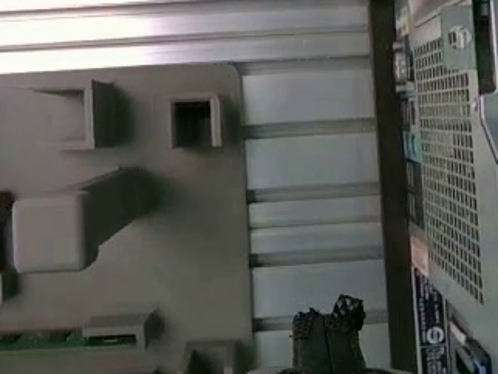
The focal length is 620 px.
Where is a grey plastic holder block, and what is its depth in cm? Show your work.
Position in the image: (61, 229)
Opposite edges: (67, 191), (90, 263)
Apparent size = sqrt((90 - 67)**2 + (263 - 191)**2) = 76 px
Actual size ~ 2.9 cm
Distance from the camera = focal length * actual size / apparent size = 620 * 2.9 / 76 = 23.7 cm
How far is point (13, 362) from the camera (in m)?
0.37
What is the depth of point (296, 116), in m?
0.38
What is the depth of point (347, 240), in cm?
38.2
